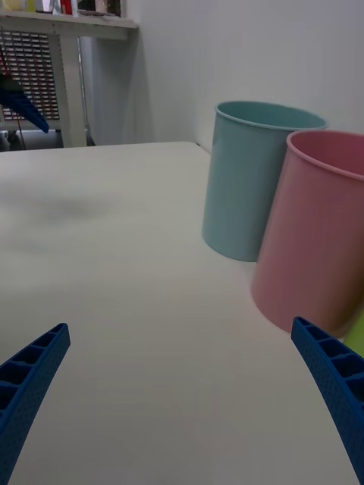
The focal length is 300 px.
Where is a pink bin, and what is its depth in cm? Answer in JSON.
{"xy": [319, 228], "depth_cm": 30.1}
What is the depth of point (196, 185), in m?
0.73
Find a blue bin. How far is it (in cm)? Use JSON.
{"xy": [254, 178], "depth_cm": 41.2}
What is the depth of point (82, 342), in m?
0.35
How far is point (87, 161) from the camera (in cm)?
79.1
